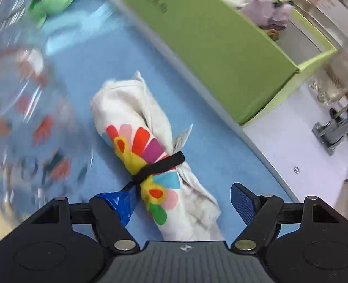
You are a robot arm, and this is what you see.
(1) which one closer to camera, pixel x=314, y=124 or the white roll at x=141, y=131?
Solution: Looks like the white roll at x=141, y=131.
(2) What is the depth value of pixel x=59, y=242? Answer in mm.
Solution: Roughly 53 millimetres.
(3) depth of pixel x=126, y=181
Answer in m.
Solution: Its depth is about 0.171 metres.
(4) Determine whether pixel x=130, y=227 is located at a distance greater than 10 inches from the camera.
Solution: no
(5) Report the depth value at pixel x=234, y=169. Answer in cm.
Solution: The camera is 19.4 centimetres from pixel x=234, y=169.
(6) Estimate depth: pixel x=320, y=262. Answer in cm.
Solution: It's 3.9 centimetres away.
